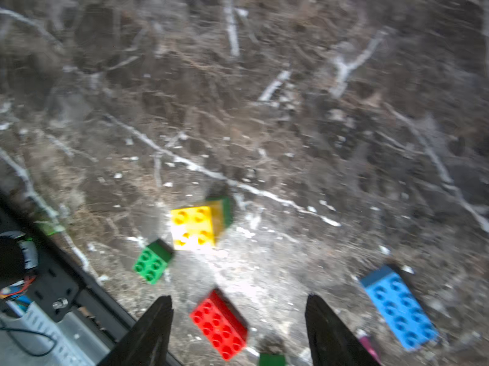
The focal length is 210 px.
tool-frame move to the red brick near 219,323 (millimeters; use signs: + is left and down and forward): (+21, +140, +80)
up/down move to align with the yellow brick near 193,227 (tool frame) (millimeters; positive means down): +26
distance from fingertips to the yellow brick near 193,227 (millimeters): 102
